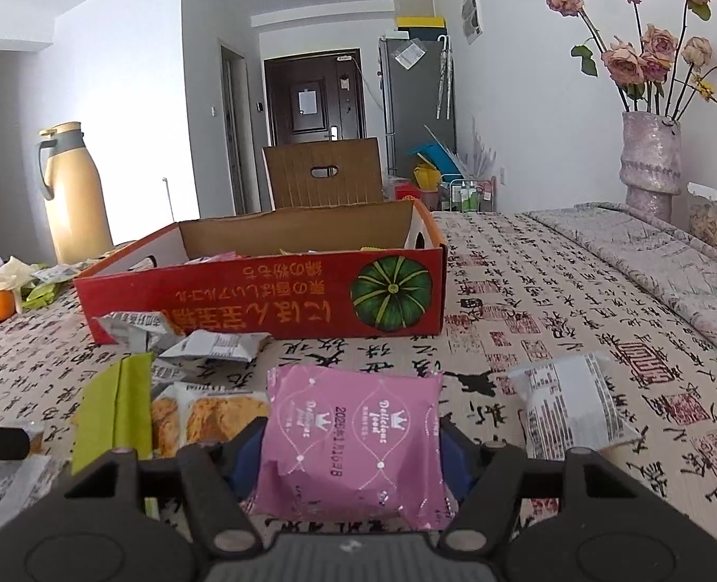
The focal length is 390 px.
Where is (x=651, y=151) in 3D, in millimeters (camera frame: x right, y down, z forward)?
(520, -266, 527)

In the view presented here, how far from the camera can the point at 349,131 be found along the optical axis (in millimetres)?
4521

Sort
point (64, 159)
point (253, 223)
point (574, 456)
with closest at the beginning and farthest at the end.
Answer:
point (574, 456) → point (253, 223) → point (64, 159)

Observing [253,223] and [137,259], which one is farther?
[253,223]

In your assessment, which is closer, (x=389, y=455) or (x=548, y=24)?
(x=389, y=455)

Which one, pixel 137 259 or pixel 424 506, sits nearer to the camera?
pixel 424 506

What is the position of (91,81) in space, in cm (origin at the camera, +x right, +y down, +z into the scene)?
(-210.8, -176.3, 228.7)

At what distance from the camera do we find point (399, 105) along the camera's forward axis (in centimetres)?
285.6

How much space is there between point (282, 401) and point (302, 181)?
1211 mm

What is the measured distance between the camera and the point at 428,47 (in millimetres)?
2640

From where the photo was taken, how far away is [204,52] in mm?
2657

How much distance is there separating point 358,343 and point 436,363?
0.063 meters

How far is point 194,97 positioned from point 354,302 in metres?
3.007

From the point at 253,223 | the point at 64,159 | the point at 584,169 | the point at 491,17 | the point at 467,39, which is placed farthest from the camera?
the point at 467,39

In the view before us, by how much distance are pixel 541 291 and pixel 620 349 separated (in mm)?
122

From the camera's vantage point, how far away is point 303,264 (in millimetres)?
273

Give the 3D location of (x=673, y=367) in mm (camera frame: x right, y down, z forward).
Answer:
(236, 49, 219)

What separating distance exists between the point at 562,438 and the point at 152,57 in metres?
3.239

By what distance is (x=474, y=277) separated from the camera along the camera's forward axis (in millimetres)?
407

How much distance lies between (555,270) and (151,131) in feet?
9.725

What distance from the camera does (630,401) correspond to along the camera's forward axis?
7.62 inches

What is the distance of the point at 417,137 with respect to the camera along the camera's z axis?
293.8cm

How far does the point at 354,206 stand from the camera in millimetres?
476
